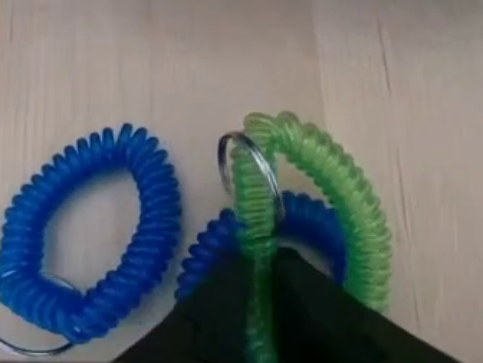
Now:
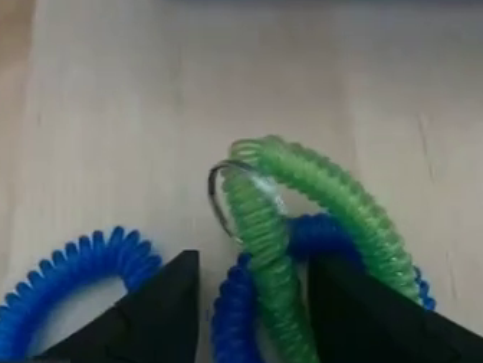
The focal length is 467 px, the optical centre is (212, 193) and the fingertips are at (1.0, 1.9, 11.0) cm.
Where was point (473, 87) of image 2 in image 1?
[436, 2]
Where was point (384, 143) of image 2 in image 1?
[346, 56]
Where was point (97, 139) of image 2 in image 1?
[69, 51]
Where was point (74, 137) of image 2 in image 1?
[47, 49]
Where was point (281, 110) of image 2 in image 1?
[247, 25]
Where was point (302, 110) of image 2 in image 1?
[268, 25]
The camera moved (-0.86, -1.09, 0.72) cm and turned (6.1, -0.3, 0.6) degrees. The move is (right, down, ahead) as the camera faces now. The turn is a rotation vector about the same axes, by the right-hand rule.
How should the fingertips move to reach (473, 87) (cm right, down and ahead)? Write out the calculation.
Same point in image 1: (436, 2)
Lens distortion: small
With the camera's turn undone = (436, 2) rotated by (-6.1, 0.3, -0.6) degrees = (429, 55)
Shift in x = 429 - 473 = -44 px
Pixels from centre = 429 - 212 = 217 px
Depth = (focal length · move right - pixels from centre · move ahead) / shift = (467 · (-0.86) - 217 · 0.72) / (-44) = (-401.62 - 156.24) / (-44) = -557.86 / (-44) = 12.7 cm
Right of the camera = (x - centre x) · depth / focal length = (473 - 212) · 12.7 / 467 = 7.1 cm
Down from the camera = (y - centre y) · depth / focal length = (87 - 193) · 12.7 / 467 = -2.9 cm
From the fingertips = (right, down, depth) - fingertips = (7.1, -2.9, 12.7) - (1.0, 1.9, 11.0) = (6.1, -4.8, 1.7) cm
Between the fingers? no
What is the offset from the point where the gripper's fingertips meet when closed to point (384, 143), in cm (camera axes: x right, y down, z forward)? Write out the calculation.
Same point in image 1: (346, 56)
Lens distortion: small
With the camera's turn undone = (346, 56) rotated by (-6.1, 0.3, -0.6) degrees = (344, 107)
Shift in x = 344 - 384 = -40 px
Pixels from centre = 344 - 212 = 132 px
Depth = (focal length · move right - pixels from centre · move ahead) / shift = (467 · (-0.86) - 132 · 0.72) / (-40) = (-401.62 - 95.04) / (-40) = -496.66 / (-40) = 12.4 cm
Right of the camera = (x - centre x) · depth / focal length = (384 - 212) · 12.4 / 467 = 4.6 cm
Down from the camera = (y - centre y) · depth / focal length = (143 - 193) · 12.4 / 467 = -1.3 cm
From the fingertips = (right, down, depth) - fingertips = (4.6, -1.3, 12.4) - (1.0, 1.9, 11.0) = (3.6, -3.2, 1.4) cm
Between the fingers? no
